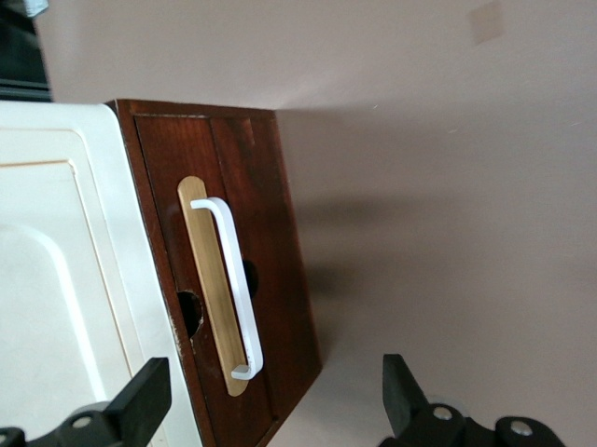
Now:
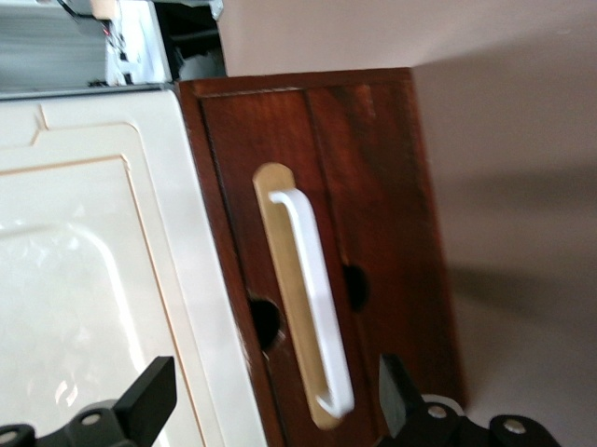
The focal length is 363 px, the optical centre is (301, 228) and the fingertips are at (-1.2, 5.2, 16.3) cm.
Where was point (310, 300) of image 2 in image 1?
[232, 288]
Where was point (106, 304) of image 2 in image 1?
[56, 304]
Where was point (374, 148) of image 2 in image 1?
[255, 169]
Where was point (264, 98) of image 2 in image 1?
[181, 121]
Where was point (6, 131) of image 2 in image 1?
out of view
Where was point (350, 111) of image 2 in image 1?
[239, 138]
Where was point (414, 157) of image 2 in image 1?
[279, 178]
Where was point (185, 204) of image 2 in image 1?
[124, 208]
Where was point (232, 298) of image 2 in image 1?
[165, 291]
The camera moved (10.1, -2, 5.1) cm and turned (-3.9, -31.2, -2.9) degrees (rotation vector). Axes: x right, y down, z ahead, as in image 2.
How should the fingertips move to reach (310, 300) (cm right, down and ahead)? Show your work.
Same point in image 1: (232, 288)
Lens distortion: small
Without the rotation = (232, 288) rotated by (3.9, 31.2, 2.9) degrees = (433, 266)
Parallax in x = 433 - 310 = 123 px
Pixels from centre = 433 - 301 = 132 px
Depth = (focal length * move right - pixels from centre * move ahead) / parallax = (363 * 10.1 - 132 * 5.1) / 123 = (3666.3 - 673.2) / 123 = 2993.1 / 123 = 24.3 cm
Right of the camera = (x - centre x) * depth / focal length = (310 - 301) * 24.3 / 363 = 0.6 cm
Down from the camera = (y - centre y) * depth / focal length = (300 - 228) * 24.3 / 363 = 4.8 cm
Offset = (right, down, depth) - fingertips = (0.6, 4.8, 24.3) - (-1.2, 5.2, 16.3) = (1.8, -0.4, 8.0) cm
Between the fingers? no
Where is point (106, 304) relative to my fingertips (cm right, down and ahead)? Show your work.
Same point in image 1: (56, 304)
Lens distortion: small
Without the rotation = (56, 304) rotated by (3.9, 31.2, 2.9) degrees = (282, 262)
Parallax in x = 282 - 106 = 176 px
Pixels from centre = 282 - 301 = -19 px
Depth = (focal length * move right - pixels from centre * move ahead) / parallax = (363 * 10.1 - (-19) * 5.1) / 176 = (3666.3 - (-96.9)) / 176 = 3763.2 / 176 = 21.4 cm
Right of the camera: about -11.6 cm
Down from the camera: about 4.6 cm
Offset = (right, down, depth) - fingertips = (-11.6, 4.6, 21.4) - (-1.2, 5.2, 16.3) = (-10.4, -0.6, 5.1) cm
Between the fingers? no
